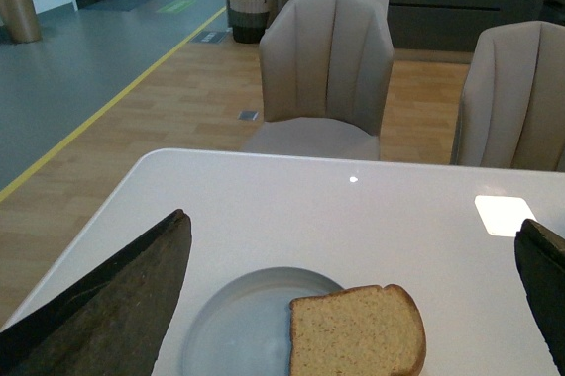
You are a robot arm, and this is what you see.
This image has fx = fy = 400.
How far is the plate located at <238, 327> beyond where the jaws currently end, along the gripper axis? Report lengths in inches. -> Approx. 8.4 in
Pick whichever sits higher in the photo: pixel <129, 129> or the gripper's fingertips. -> Pixel <129, 129>
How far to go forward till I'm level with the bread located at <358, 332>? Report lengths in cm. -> Approx. 18.2 cm
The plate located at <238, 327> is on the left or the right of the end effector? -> Left
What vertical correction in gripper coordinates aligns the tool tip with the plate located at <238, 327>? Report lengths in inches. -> 13.5 in down
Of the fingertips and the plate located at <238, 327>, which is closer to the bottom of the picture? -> The plate located at <238, 327>
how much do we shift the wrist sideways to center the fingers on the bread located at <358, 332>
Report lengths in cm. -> 3.6 cm right
